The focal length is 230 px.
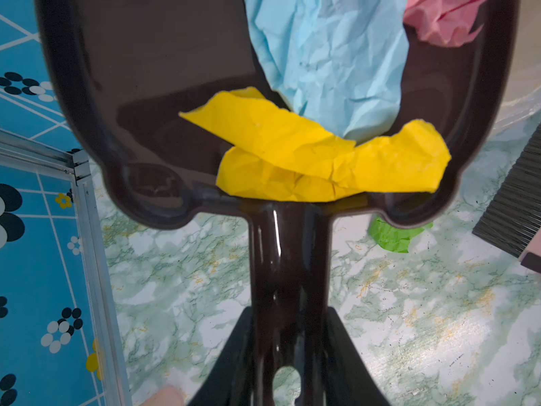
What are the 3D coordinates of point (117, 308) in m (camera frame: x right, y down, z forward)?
(-0.269, 0.173, 0.439)

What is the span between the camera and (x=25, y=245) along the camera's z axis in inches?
16.84

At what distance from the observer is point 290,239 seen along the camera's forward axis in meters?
0.082

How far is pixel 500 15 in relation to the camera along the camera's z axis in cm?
7.3

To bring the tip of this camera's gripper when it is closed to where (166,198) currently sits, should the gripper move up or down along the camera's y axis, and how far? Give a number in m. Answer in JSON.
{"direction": "up", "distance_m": 0.047}

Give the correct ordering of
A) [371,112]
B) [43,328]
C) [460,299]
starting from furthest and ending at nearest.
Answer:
[43,328] → [460,299] → [371,112]

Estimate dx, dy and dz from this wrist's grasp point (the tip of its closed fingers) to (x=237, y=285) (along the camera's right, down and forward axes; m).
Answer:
(-0.062, 0.089, 0.316)

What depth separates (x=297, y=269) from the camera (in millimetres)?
84

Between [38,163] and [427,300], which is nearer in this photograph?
[427,300]

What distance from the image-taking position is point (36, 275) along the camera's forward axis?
43.0 cm

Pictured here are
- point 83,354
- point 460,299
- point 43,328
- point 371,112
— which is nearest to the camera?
point 371,112

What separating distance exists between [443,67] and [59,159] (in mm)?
654

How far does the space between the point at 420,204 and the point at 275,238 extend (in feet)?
0.181

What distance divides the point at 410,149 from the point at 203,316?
16.88 inches

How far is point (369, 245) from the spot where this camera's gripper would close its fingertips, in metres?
0.335

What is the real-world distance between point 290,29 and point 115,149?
0.238 ft

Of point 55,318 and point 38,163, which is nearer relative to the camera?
point 55,318

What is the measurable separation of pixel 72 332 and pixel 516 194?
0.719m

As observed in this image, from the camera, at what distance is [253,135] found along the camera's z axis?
0.070m

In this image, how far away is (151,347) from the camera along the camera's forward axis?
42.2 centimetres

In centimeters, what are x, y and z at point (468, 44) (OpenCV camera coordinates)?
(7.7, -5.7, 7.8)

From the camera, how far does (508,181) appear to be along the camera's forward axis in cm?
26.1

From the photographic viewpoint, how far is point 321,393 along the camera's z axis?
0.245 ft

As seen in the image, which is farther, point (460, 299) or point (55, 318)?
point (55, 318)

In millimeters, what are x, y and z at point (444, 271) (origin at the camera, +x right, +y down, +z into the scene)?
(290, 106, 363)

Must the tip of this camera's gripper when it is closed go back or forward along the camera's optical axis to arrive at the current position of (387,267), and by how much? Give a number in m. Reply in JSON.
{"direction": "forward", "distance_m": 0.281}

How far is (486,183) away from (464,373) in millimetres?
289
